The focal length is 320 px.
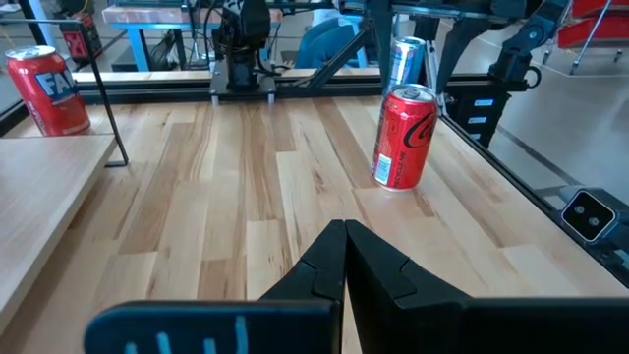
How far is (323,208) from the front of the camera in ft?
1.248

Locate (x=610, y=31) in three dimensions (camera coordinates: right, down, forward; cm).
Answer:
(363.8, -183.0, 391.0)

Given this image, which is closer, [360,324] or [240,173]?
[360,324]

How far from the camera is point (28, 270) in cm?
24.1

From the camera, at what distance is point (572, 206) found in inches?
13.89

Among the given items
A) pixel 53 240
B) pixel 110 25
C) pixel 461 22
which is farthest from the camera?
pixel 110 25

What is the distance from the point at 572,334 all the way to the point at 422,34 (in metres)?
0.695

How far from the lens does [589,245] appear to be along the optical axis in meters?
0.338

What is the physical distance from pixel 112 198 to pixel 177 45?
8.409 feet

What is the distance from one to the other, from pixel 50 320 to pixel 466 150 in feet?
1.788

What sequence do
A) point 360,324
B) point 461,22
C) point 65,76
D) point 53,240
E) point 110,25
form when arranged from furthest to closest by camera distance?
point 110,25 > point 65,76 > point 461,22 > point 53,240 > point 360,324

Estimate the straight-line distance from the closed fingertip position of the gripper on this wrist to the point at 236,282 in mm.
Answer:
214

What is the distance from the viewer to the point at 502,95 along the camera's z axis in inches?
29.31

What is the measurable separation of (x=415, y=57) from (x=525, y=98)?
138.39 inches

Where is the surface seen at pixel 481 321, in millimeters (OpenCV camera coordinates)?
(18, 16, 35)

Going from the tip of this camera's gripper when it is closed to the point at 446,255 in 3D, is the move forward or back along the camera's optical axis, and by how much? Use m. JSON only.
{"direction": "forward", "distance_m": 0.220}

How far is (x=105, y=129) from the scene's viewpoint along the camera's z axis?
513 mm

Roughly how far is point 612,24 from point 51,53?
5.522 m

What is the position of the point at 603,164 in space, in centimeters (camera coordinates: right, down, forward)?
(210.7, -11.2, 231.1)

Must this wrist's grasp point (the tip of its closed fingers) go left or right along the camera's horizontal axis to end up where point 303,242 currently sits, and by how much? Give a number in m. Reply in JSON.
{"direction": "left", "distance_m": 0.024}

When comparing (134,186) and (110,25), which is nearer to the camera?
(134,186)

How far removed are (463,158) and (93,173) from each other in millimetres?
493

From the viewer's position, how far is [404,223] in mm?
365

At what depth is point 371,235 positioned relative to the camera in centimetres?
9.1

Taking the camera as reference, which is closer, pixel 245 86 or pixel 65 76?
pixel 65 76

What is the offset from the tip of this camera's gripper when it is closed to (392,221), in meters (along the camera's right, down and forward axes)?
(0.077, 0.029, 0.258)

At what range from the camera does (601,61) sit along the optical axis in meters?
4.543
